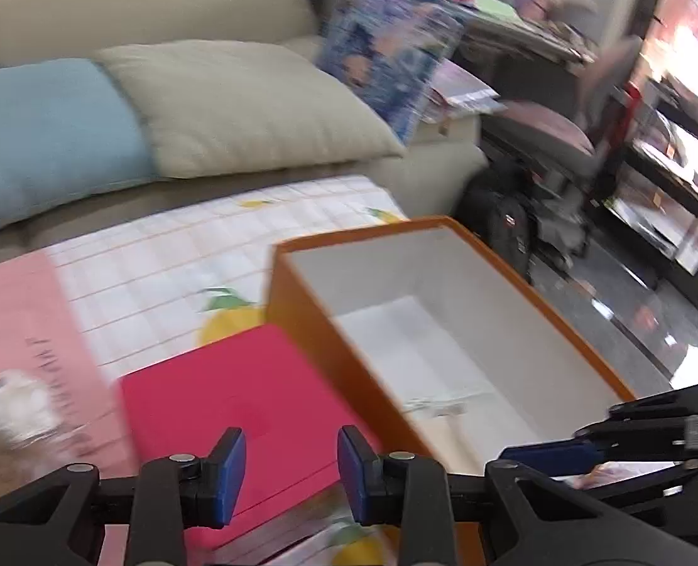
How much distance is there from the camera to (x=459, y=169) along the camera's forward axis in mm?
1043

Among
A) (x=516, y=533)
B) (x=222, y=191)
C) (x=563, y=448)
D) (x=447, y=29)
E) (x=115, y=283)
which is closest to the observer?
(x=516, y=533)

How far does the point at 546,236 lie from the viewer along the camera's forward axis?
1547 millimetres

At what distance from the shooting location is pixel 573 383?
39.4 cm

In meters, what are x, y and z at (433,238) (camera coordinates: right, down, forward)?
(0.092, -0.049, 0.508)

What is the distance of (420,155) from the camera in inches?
38.10

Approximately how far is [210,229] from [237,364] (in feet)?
1.043

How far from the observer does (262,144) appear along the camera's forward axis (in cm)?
63.9

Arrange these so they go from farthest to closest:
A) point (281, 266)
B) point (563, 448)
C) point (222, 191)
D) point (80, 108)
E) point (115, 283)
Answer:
point (222, 191) → point (80, 108) → point (115, 283) → point (281, 266) → point (563, 448)

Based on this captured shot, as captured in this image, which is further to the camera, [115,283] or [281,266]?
[115,283]

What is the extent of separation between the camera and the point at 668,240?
174.8cm

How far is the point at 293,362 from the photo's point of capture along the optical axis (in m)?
0.290

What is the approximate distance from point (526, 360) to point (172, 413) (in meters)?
0.341

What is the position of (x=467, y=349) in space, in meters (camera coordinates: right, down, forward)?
(0.132, 0.072, 0.507)

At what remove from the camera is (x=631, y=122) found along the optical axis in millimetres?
1291

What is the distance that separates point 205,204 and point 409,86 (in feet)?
1.696

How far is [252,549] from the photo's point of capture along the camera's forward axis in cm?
25.0

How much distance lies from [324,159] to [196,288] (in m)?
0.343

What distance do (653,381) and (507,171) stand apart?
840mm

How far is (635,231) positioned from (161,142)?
1.884m

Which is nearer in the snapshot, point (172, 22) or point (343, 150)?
point (343, 150)

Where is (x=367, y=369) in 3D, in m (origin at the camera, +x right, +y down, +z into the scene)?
(0.012, 0.056, 0.301)
